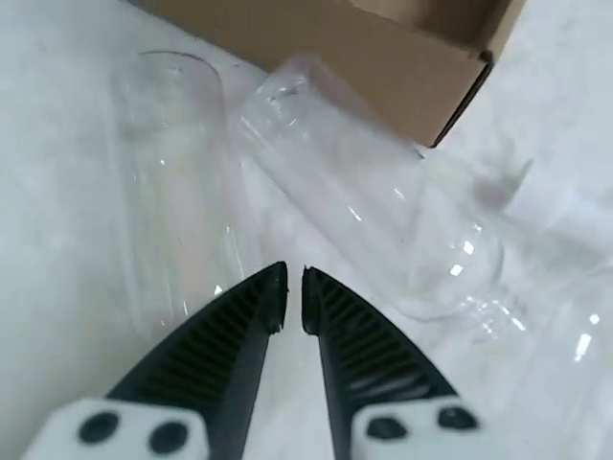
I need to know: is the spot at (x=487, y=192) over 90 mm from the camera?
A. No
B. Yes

B. Yes

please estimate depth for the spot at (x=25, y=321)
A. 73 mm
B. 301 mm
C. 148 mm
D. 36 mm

C. 148 mm

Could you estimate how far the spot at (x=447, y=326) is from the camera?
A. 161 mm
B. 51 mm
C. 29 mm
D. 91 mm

A. 161 mm

